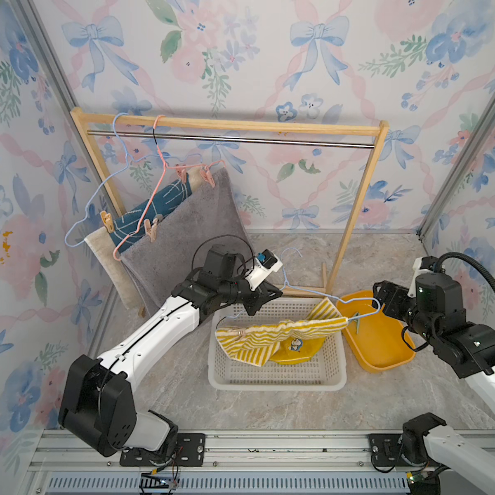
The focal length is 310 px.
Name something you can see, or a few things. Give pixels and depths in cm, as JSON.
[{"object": "pink wire hanger", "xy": [139, 230], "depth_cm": 65.5}, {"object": "orange clothespin", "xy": [107, 218], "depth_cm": 66.6}, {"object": "beige towel", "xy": [102, 244], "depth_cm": 71.3}, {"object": "dark teal patterned towel", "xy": [128, 226], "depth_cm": 73.1}, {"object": "metal hanging rod", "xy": [101, 133], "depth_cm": 63.2}, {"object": "grey terry towel", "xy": [210, 218], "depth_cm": 85.0}]
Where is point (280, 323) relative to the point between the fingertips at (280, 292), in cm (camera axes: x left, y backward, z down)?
0.3, 4.9, 6.7
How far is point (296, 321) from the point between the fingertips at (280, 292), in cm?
9.4
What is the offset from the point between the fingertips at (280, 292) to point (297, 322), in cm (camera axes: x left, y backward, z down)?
-3.5, 6.4, 6.4
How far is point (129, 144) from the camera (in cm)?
98.5
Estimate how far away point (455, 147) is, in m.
0.994
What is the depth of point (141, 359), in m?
0.462
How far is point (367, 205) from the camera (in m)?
1.185
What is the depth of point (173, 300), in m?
0.570
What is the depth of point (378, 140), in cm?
58.1
